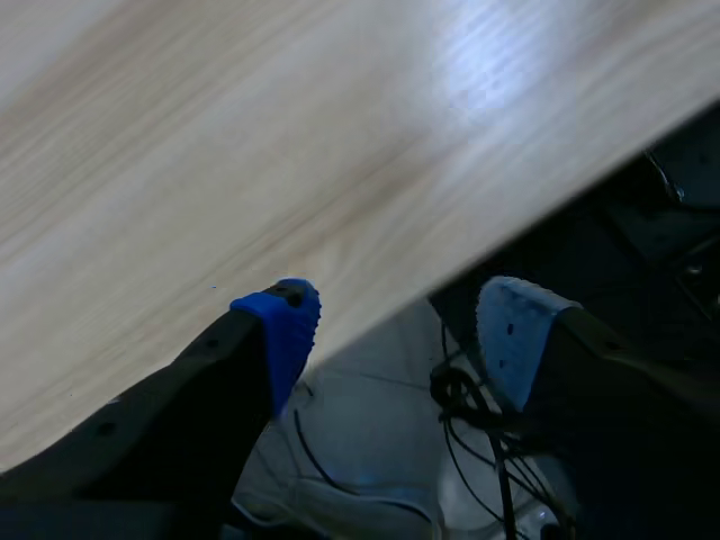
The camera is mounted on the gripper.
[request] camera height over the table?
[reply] 15.9 cm.
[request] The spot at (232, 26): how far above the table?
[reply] 0.0 cm.
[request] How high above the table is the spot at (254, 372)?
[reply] 6.0 cm.
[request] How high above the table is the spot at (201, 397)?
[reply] 8.2 cm.
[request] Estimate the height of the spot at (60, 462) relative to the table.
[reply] 10.3 cm.
